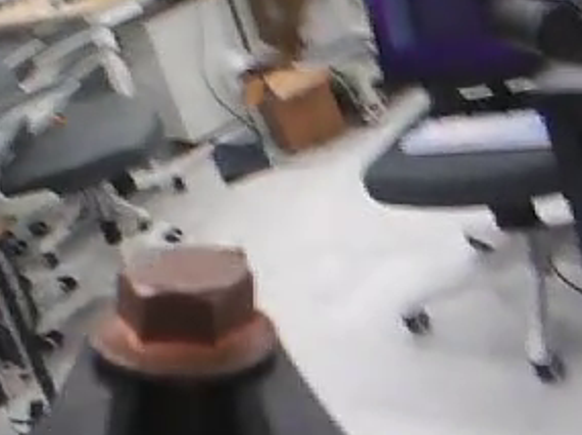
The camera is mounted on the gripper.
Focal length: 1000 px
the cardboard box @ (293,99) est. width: 27 cm
